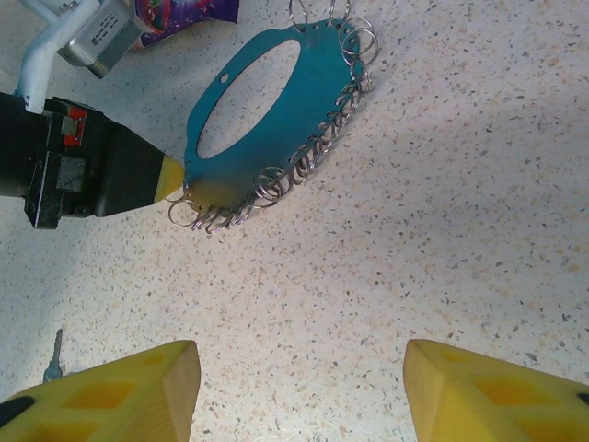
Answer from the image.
- How far must the end effector move forward until its tips are level with the key? Report lengths in inches.
- about 6.2 in
- Where do I need to move, side to side and up and down, to be pointing at the key? Report lengths in inches.
- left: 8.7 in, down: 7.4 in
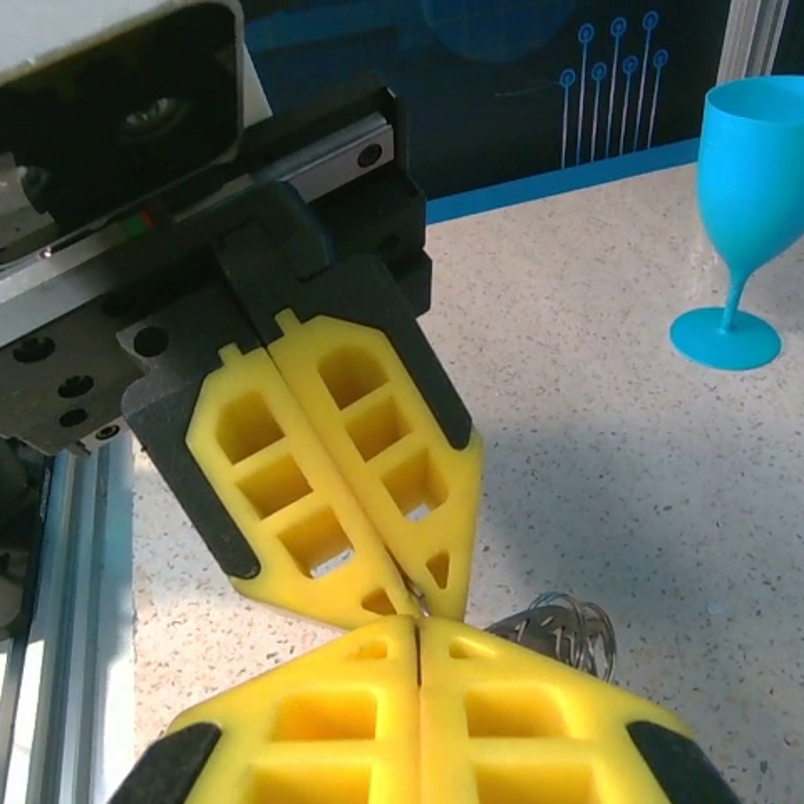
- How far must the end effector move forward until its tips are level with the blue goblet at <779, 133>? Report lengths in inches.
- about 11.8 in
- Where do I need to move, side to side and up and down, to be pointing at the blue goblet at <779, 133>? Report lengths in inches.
- right: 7.5 in, up: 2.0 in
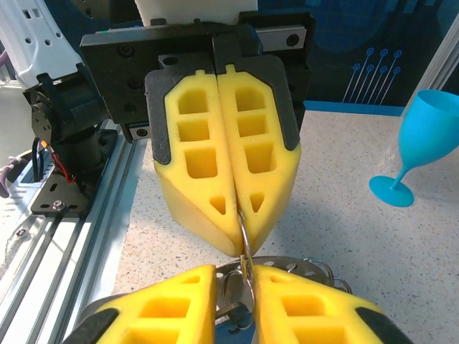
- How far must the end effector move forward until its tips are level with the blue goblet? Report lengths in inches.
- about 11.3 in
